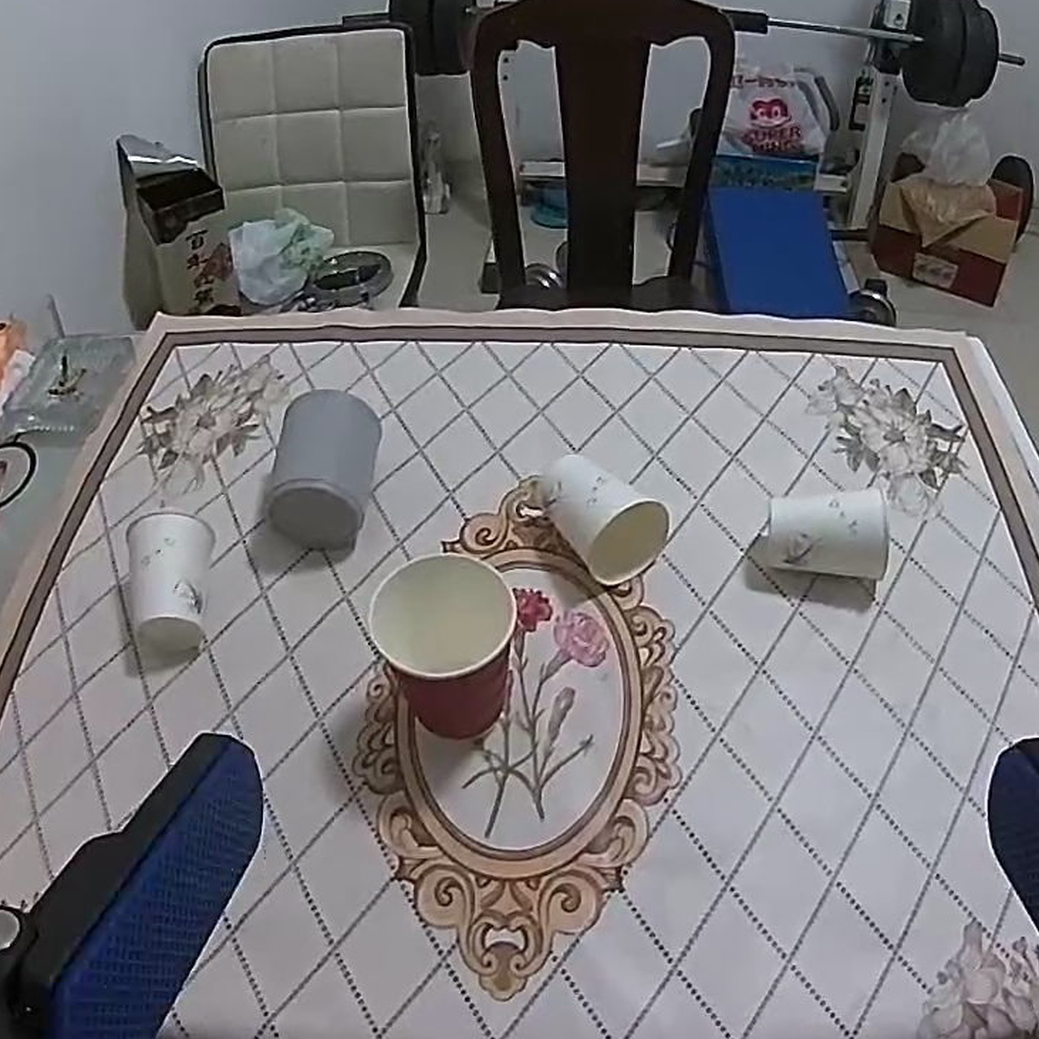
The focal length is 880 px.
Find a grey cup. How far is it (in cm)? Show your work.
Position in the image: (326, 459)
Opposite edges: (304, 545), (343, 392)
Size in pixels = sqrt((343 - 304)^2 + (545 - 392)^2) = 158 px
Physical size: about 12.6 cm
Depth = focal length * physical size / size in pixels = 880 * 12.6 / 158 = 70.2 cm
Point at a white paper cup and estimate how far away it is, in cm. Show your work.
Position in the image: (610, 523)
Opposite edges: (565, 456), (648, 567)
Size in pixels = sqrt((648 - 565)^2 + (567 - 456)^2) = 139 px
Physical size: about 10.5 cm
Depth = focal length * physical size / size in pixels = 880 * 10.5 / 139 = 66.5 cm
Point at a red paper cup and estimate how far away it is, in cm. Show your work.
Position in the image: (444, 620)
Opposite edges: (375, 647), (509, 647)
Size in pixels = 509 - 375 = 134 px
Physical size: about 7.9 cm
Depth = focal length * physical size / size in pixels = 880 * 7.9 / 134 = 51.9 cm
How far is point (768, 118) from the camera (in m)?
2.11
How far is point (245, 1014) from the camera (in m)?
0.42
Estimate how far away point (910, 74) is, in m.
2.03
